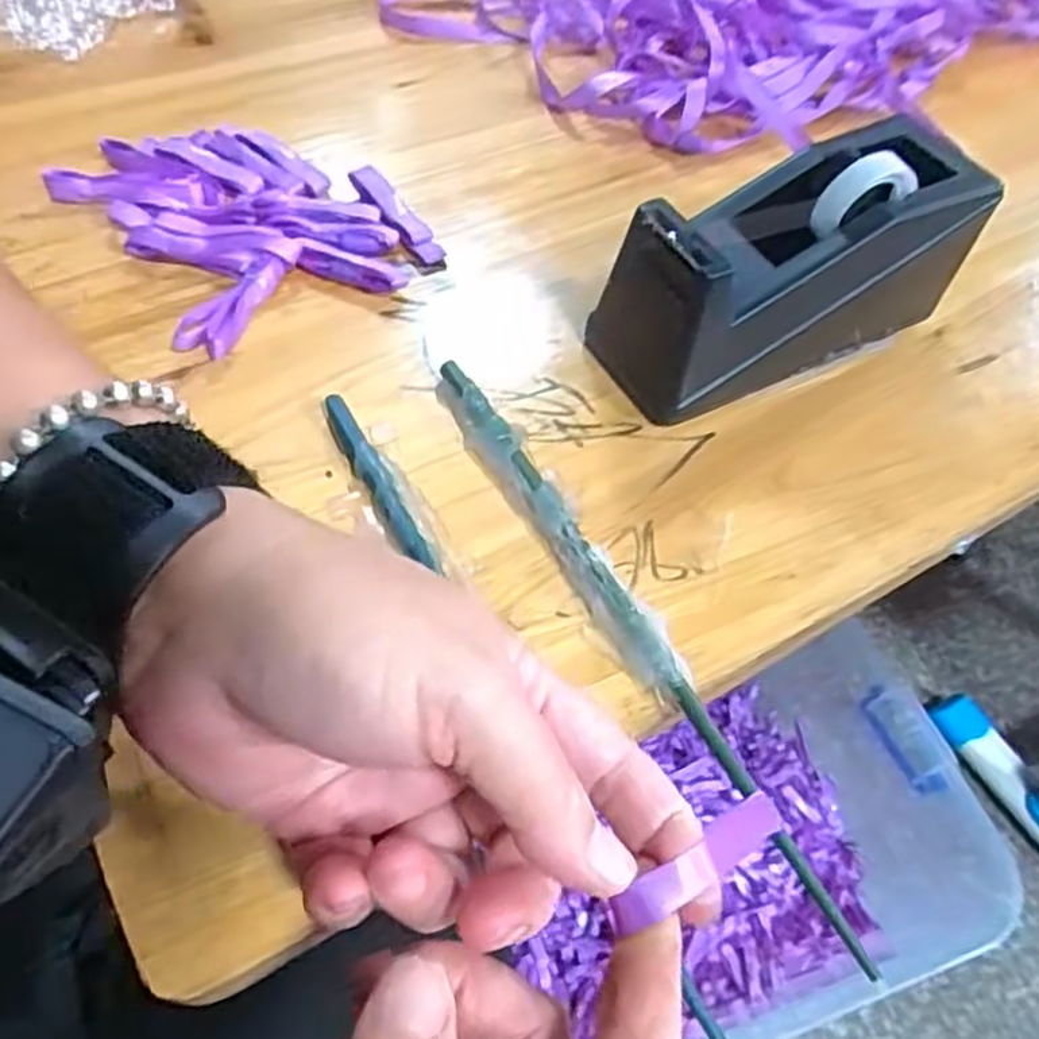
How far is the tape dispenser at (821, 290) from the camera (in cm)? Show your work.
Edges: (588, 348), (999, 178)
Physical span ≈ 17.5 cm
Span in pixels = sqrt((999 - 588)^2 + (348 - 178)^2) = 445 px
Focal length ≈ 810 px
Depth = focal length * physical span / span in pixels = 810 * 17.5 / 445 = 31.9 cm
